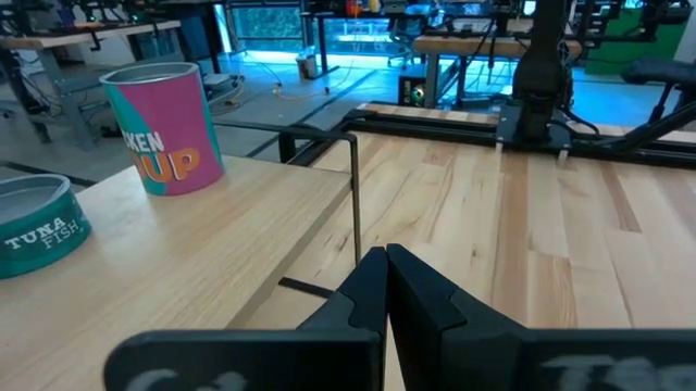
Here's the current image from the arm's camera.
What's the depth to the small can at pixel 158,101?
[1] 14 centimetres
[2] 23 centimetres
[2]
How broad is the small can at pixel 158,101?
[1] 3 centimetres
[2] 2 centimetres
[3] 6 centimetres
[3]
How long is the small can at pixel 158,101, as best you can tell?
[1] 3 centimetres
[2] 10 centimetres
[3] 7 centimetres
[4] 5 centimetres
[2]
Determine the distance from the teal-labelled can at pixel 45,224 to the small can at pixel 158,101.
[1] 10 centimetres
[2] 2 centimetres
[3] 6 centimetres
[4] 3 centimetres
[1]
